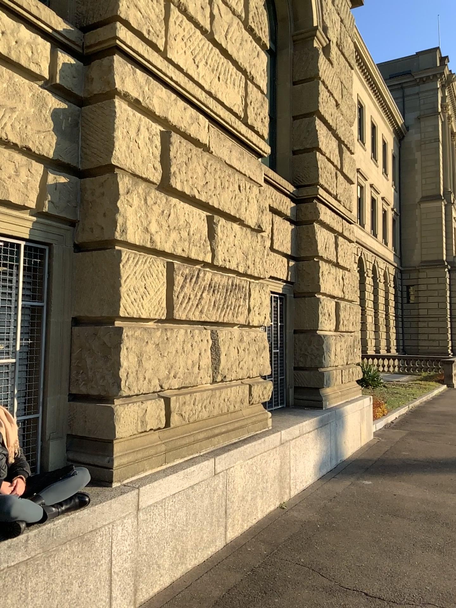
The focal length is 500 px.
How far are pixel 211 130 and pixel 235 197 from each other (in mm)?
679

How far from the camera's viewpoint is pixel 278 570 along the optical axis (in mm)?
3613

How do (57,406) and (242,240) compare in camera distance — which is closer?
(57,406)

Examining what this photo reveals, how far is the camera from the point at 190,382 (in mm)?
3938

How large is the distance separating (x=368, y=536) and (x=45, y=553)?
277cm

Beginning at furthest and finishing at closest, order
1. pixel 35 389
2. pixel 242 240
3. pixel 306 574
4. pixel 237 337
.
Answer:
pixel 242 240 → pixel 237 337 → pixel 306 574 → pixel 35 389

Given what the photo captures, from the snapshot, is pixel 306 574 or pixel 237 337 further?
pixel 237 337

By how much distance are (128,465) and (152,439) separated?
0.27 m

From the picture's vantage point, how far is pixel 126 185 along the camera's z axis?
3.37m

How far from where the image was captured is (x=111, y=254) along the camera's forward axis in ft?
11.1

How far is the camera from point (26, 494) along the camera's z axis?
256 centimetres

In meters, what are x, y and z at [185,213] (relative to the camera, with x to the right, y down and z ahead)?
(-0.33, -0.67, 4.03)

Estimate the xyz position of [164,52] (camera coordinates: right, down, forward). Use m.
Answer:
(-0.48, -1.87, 3.85)

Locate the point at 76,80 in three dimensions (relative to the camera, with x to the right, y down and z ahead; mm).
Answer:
(-1050, -1506, 3506)

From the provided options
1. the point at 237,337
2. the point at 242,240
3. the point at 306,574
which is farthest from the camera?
the point at 242,240

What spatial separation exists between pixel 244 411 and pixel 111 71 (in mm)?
3053

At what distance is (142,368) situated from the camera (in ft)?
11.2

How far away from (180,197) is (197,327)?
1045mm

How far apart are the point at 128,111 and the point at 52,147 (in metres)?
0.57

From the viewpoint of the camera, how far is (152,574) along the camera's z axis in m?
3.23

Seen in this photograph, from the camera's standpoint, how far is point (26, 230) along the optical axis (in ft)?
10.3

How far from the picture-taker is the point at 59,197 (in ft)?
10.8

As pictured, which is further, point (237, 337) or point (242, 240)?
point (242, 240)
